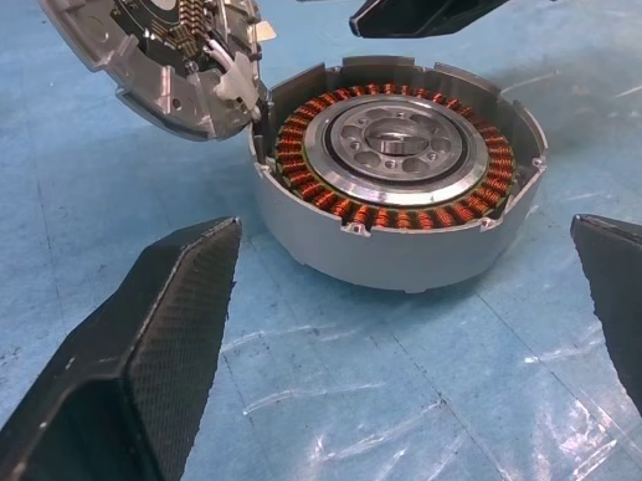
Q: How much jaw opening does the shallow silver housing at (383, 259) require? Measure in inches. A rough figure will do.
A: 3 in wide.
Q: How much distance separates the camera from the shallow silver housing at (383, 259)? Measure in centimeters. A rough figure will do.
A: Roughly 13 cm from the viewpoint.
